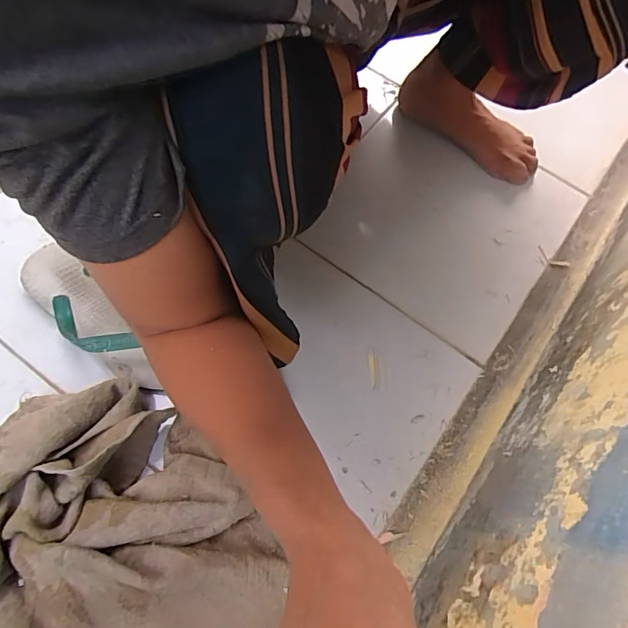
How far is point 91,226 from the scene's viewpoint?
8.99 inches

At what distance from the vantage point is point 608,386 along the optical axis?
331mm

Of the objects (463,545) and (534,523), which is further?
(463,545)

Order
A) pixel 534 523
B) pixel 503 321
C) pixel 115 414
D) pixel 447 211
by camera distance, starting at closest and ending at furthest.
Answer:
pixel 534 523 < pixel 115 414 < pixel 503 321 < pixel 447 211

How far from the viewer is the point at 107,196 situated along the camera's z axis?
0.219 metres

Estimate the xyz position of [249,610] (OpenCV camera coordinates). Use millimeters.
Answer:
(-56, 263, 412)

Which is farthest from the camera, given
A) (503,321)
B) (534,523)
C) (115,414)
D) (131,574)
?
(503,321)

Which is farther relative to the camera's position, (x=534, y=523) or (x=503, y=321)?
(x=503, y=321)

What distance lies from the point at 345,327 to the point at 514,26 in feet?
1.139

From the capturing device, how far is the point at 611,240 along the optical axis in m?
0.563

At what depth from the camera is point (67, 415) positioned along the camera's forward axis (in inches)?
17.10

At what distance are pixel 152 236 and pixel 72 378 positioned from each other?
0.337 metres

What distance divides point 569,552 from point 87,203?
30.8 centimetres

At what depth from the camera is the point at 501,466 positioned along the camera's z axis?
1.391 feet

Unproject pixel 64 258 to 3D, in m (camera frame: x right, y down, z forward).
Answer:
(-0.283, -0.063, 0.540)

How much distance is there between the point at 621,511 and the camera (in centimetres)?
23.2

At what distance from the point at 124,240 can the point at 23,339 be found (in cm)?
36.4

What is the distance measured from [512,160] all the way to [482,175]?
0.041 meters

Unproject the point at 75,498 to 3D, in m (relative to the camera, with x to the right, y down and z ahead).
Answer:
(-0.210, 0.163, 0.415)

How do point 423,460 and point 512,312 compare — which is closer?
point 423,460

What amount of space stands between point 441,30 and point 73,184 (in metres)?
0.528

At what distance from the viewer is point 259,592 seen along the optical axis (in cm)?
41.5

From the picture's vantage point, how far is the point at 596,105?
0.662 m
